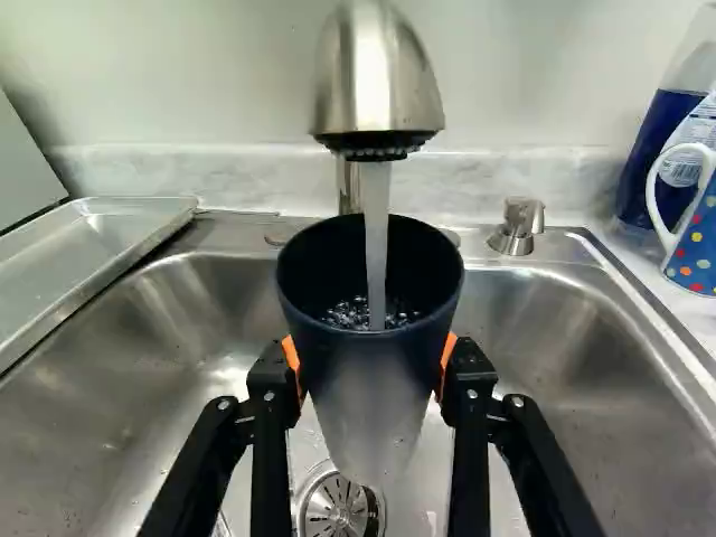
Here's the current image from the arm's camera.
<question>How far back from the lens is the sink near (549, 335)?</question>
<answer>31.5 centimeters</answer>
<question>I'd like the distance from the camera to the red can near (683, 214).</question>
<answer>I don't see a red can.</answer>
<question>So how far away from us is point (602, 54) in this picture?</question>
<answer>29.7 centimeters</answer>
